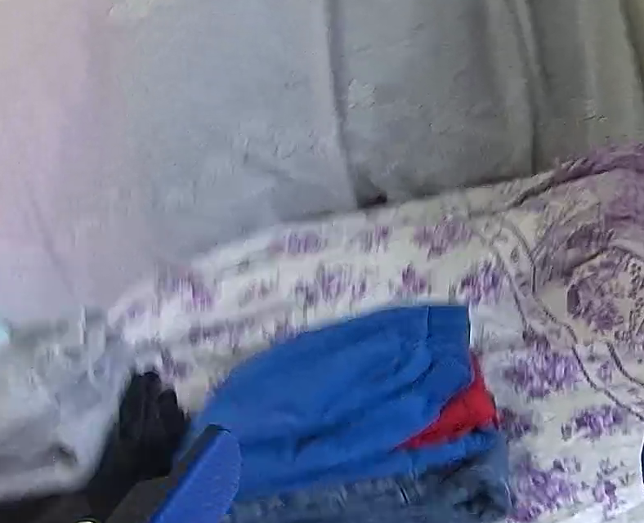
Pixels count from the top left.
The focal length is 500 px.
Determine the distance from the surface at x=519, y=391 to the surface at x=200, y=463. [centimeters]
40.0 centimeters

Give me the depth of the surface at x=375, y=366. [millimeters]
340 millimeters

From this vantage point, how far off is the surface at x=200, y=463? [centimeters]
9.7 centimeters

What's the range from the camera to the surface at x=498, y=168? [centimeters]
64.2 centimeters

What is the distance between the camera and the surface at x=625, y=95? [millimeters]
607 millimeters

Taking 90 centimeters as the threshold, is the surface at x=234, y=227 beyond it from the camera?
no

